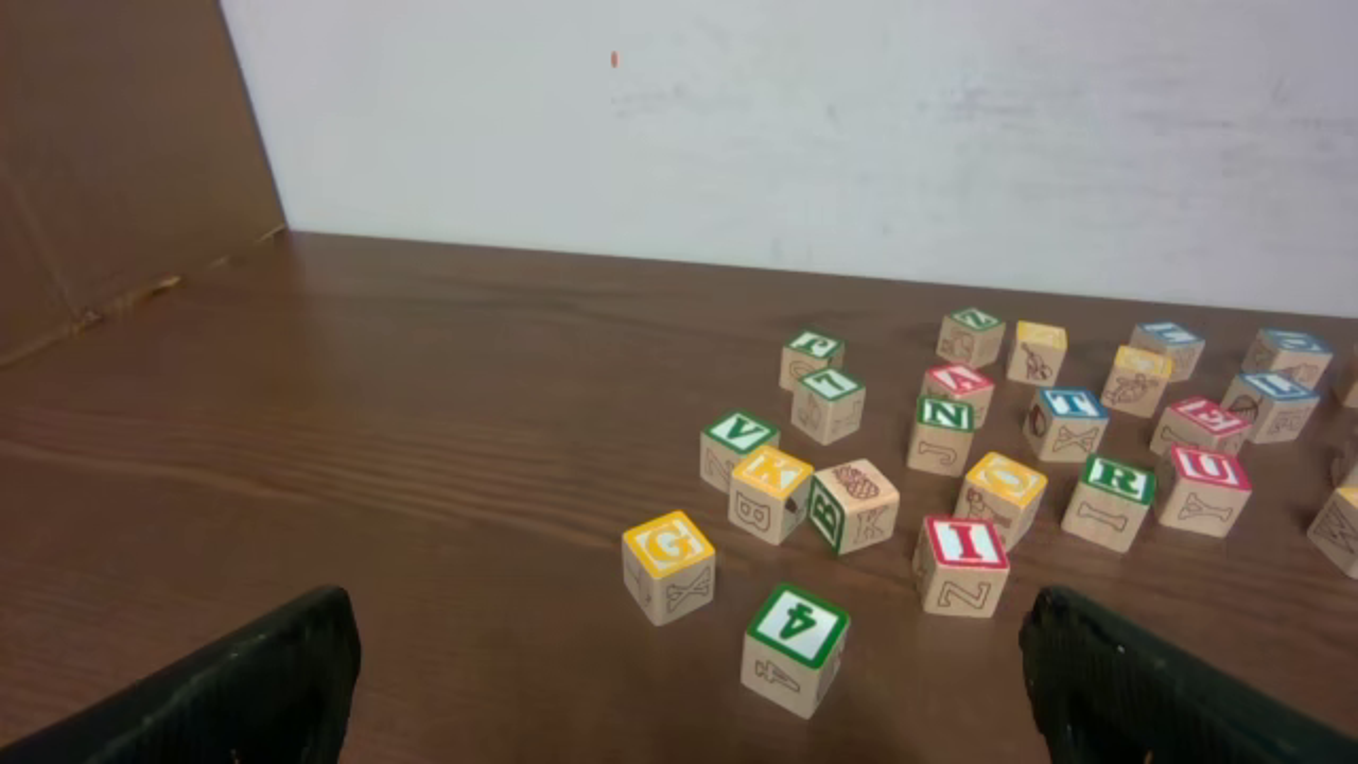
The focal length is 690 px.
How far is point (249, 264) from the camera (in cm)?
61.7
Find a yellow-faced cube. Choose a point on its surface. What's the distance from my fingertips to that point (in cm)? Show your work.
Where the fingertips would meet: pixel (677, 627), depth ≈ 9.5 cm
Yellow-faced cube: pixel (667, 548), depth ≈ 28.7 cm
Ahead = object depth - fingertip depth = 28.7 - 9.5 = 19.2 cm
Right of the fingertips ≈ -0.6 cm
Down from the fingertips ≈ 3.5 cm
Total distance = sqrt(ahead^2 + right^2 + down^2) = sqrt(19.2^2 + (-0.6)^2 + 3.5^2) = 19.5 cm
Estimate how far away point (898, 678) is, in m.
0.270
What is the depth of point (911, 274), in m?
0.593
